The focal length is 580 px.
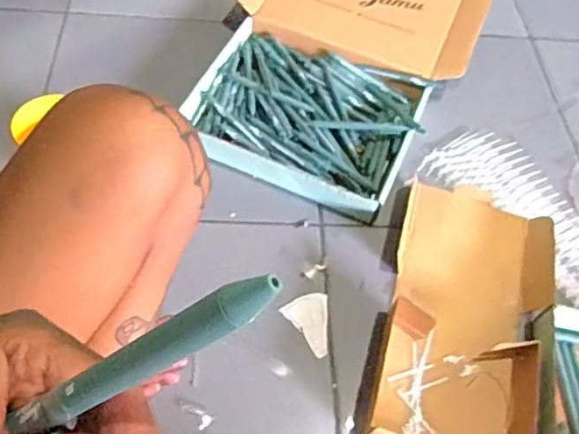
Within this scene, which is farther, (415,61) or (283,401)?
(415,61)

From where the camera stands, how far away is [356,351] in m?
0.680

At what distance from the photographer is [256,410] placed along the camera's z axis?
2.076 feet

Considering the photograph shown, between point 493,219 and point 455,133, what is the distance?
154mm

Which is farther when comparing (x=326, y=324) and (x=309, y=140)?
(x=309, y=140)

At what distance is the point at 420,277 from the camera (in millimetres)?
737

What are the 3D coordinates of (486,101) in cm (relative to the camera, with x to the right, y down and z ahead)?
(30.5, -18.1, 90.5)

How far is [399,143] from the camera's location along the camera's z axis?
799 millimetres

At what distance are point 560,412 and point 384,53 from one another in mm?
531

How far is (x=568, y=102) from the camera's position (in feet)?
3.022

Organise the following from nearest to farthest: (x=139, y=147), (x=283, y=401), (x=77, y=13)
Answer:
(x=139, y=147) < (x=283, y=401) < (x=77, y=13)

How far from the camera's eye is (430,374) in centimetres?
67.4

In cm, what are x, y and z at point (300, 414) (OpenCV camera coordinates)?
(1.2, 21.2, 63.5)

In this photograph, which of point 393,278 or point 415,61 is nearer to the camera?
point 393,278

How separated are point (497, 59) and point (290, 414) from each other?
0.652 m

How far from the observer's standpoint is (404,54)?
871 millimetres

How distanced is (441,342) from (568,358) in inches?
5.67

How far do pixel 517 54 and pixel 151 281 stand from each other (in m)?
0.808

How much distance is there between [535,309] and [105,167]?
58.6 centimetres

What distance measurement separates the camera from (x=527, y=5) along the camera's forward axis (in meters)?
1.035

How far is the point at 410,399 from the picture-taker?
2.148 ft

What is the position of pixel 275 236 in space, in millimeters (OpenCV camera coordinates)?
(-19, 25, 753)

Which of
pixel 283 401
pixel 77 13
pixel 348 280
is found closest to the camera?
pixel 283 401
